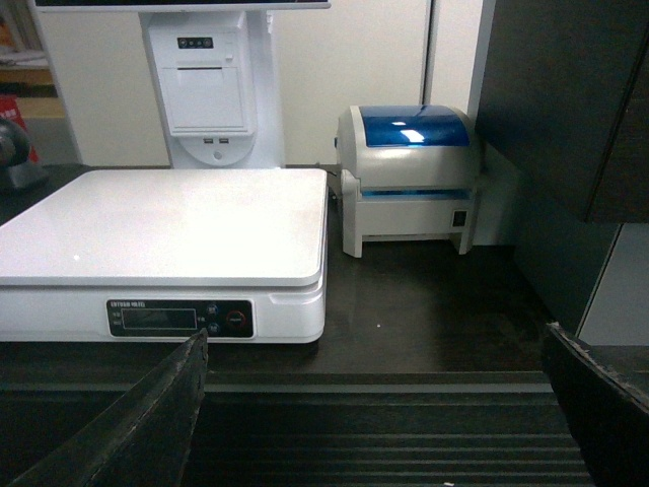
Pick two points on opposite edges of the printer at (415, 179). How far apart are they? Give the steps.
True span ≈ 16.5 cm
Edge pixels: (341, 182), (477, 178)
Span in the image = sqrt((477 - 341)^2 + (182 - 178)^2) = 136 px
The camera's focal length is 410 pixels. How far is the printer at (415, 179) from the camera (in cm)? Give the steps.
Distance = focal length * true span / span in the image = 410 * 16.5 / 136 = 49.7 cm
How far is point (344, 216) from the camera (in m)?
0.54
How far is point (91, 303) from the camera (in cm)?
36.7
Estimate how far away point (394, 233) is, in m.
0.53
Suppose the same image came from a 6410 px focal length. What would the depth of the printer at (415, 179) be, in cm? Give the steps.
Distance = focal length * true span / span in the image = 6410 * 16.5 / 136 = 777.7 cm
